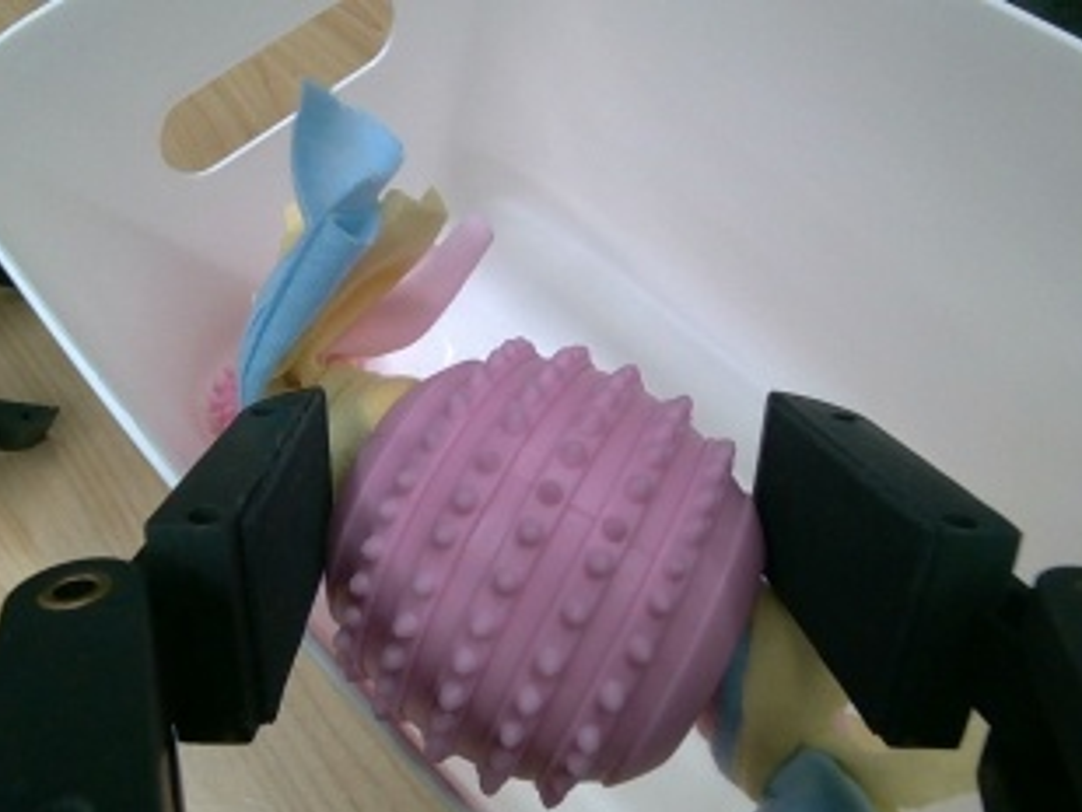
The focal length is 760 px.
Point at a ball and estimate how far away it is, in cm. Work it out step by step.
Position in the image: (548, 568)
Edges: (344, 488), (731, 651)
Apparent span = √((731 - 344)² + (651 - 488)²) = 420 px
True span ≈ 4.8 cm
Depth = focal length × true span / apparent span = 760 × 4.8 / 420 = 8.7 cm
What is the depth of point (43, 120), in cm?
17.4
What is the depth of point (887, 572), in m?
0.072
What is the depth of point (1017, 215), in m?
0.176
